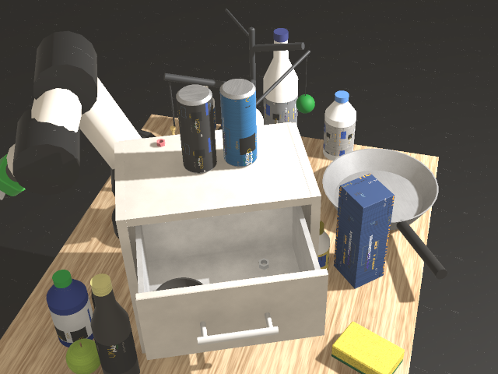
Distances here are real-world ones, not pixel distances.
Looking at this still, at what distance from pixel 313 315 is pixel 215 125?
2.577ft

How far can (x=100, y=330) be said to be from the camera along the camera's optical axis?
43.35 inches

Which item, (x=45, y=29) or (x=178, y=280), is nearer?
(x=178, y=280)

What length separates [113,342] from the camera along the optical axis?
1.114 m

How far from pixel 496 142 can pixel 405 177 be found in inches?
54.56

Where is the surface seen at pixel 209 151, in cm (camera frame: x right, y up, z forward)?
(-6.0, 5.4, 109.3)

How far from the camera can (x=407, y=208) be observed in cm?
150.3

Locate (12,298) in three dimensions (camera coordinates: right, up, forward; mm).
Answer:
(-745, -350, 2265)

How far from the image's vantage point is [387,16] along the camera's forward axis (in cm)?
361.5

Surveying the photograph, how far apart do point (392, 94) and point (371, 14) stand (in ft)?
2.408

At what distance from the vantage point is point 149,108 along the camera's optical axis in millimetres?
3047

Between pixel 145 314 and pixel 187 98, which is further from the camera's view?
pixel 187 98

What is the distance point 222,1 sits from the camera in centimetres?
378.6

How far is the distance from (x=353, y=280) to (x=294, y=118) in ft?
1.409

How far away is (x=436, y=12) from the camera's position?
3634 millimetres

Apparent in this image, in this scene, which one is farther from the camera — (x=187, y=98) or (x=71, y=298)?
(x=71, y=298)

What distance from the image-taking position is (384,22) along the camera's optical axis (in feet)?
11.722

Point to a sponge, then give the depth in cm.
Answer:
(366,351), 120.0 cm
